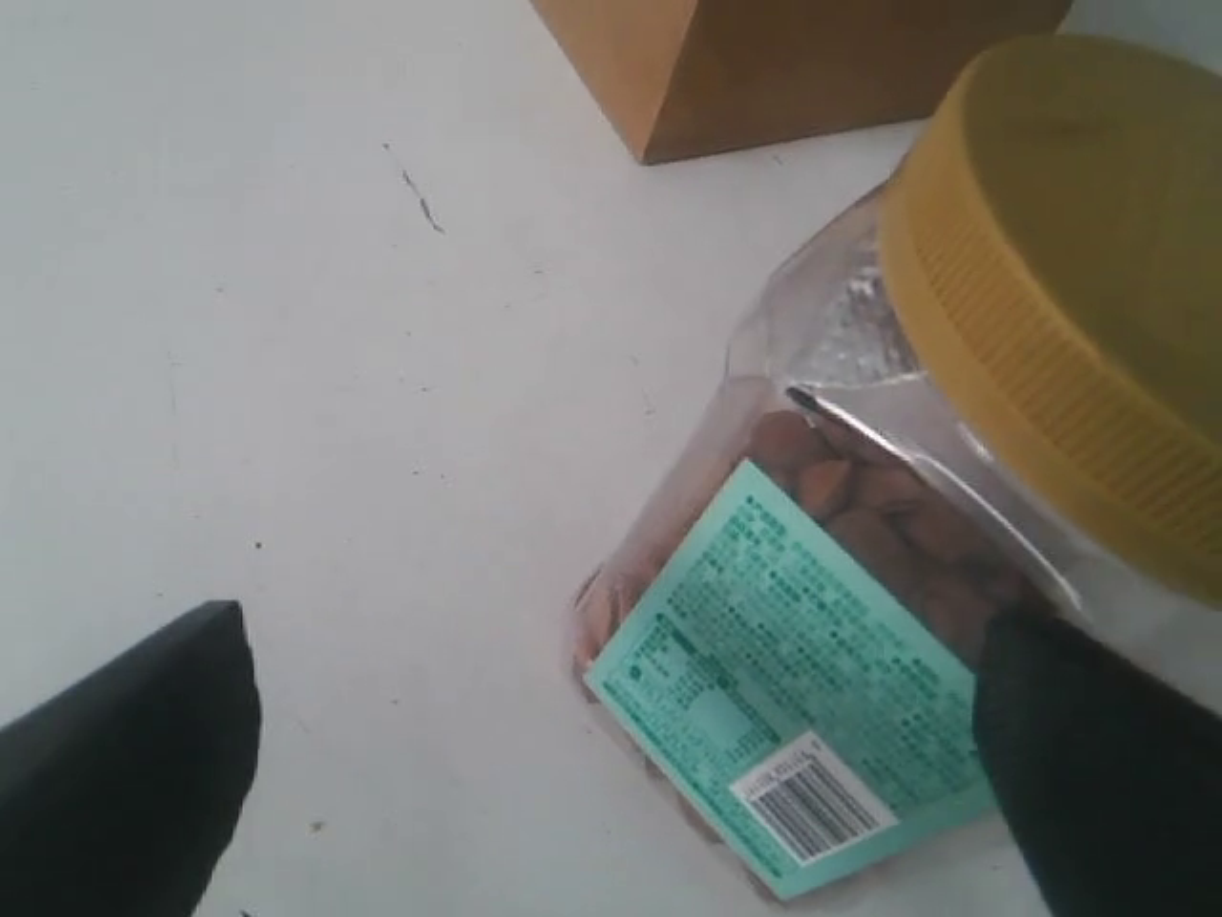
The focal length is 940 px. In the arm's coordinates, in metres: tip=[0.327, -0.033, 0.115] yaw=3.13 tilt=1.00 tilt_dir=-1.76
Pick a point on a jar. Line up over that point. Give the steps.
Jar: pixel (1045, 300)
Going straight down, the gripper lands at: (485, 843)
Error right in the image ≈ 0.033 m
Error up in the image ≈ 0.024 m
Image right, in the arm's axes = (cos(yaw), sin(yaw)) = (cos(3.13), sin(3.13)) = (-1.000, 0.012)
Image up, in the arm's axes = (-sin(yaw), cos(yaw)) = (-0.012, -1.000)
Move = error right * image right + error up * image up = 0.033 * (-1.000, 0.012) + 0.024 * (-0.012, -1.000) = (-0.033, -0.024) m
Goal = tip + move = (0.327, -0.033) + (-0.033, -0.024) = (0.294, -0.057) m
Distance to move = sqrt((-0.033)^2 + (-0.024)^2) = 0.041 m
Lined up to begin with (within 0.02 m)? 0.041 >= 0.02, so no
